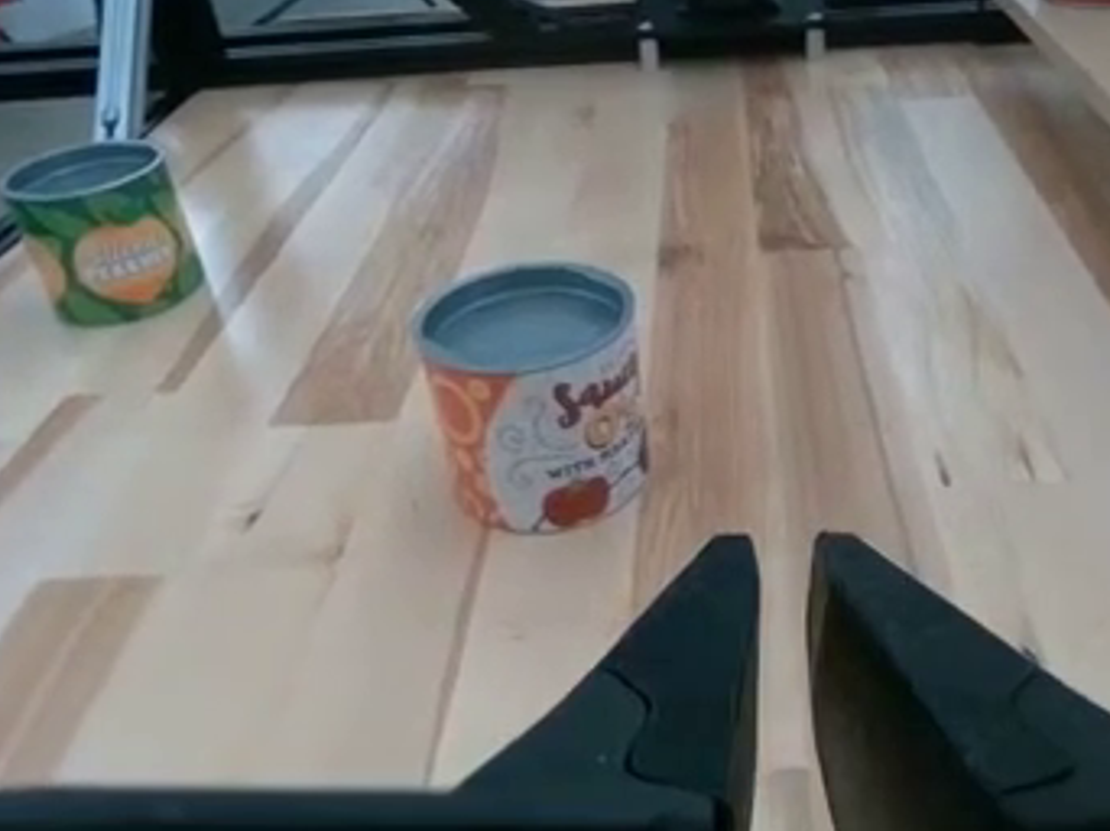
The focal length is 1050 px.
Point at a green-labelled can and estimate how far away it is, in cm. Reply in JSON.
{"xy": [92, 196], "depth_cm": 43.5}
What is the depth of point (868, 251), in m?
0.468
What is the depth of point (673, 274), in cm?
46.5
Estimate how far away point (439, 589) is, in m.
0.308
